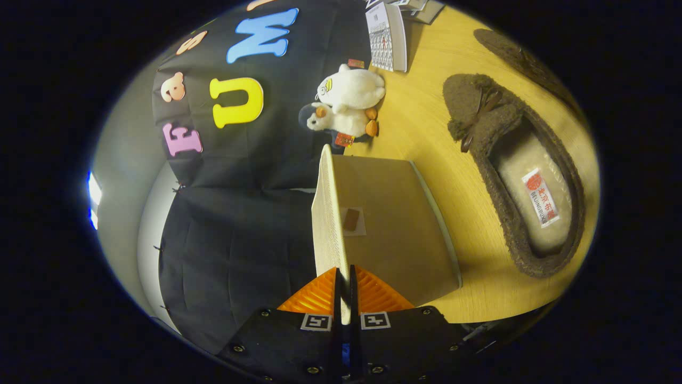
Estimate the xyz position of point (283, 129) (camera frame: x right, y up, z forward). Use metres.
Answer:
(-0.313, 0.396, 0.775)

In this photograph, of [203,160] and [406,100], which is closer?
[406,100]

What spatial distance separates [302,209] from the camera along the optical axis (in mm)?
1002

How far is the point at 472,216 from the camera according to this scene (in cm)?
19.1

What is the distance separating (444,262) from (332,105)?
493 mm

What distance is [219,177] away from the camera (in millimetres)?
942

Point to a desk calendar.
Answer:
[388, 37]

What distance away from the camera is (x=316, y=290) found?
10.2 cm

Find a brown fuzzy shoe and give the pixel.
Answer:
(514, 170)

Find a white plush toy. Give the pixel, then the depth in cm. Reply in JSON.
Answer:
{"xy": [349, 104], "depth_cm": 40.3}

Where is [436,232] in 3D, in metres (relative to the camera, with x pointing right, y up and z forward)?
(0.124, -0.053, 0.215)

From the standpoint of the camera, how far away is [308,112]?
1.390 feet

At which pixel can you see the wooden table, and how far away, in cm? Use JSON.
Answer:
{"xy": [437, 144], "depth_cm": 25.3}

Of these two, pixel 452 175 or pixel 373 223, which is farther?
pixel 452 175

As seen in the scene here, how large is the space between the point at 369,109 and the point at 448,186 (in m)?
0.347

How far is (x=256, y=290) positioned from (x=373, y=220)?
32.39 inches

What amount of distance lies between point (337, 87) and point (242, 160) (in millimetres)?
774

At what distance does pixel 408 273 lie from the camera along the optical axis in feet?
0.548

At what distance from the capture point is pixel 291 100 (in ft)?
2.149

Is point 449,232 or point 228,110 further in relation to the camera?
point 228,110

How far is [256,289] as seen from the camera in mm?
664
